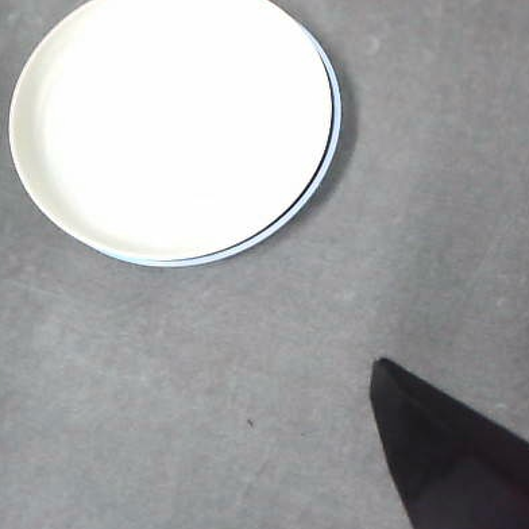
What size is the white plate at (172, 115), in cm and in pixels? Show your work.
Physical size ≈ 20.3 cm
Opposite edges: (81, 241), (268, 0)
Size in the image = sqrt((268 - 81)^2 + (241 - 0)^2) = 305 px
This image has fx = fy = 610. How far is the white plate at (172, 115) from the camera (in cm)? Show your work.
Distance = focal length * physical size / size in the image = 610 * 20.3 / 305 = 40.6 cm
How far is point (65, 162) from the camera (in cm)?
41.3
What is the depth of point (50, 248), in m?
0.404
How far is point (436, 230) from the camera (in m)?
0.355
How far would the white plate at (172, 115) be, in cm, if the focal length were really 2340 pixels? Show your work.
Distance = focal length * physical size / size in the image = 2340 * 20.3 / 305 = 155.7 cm
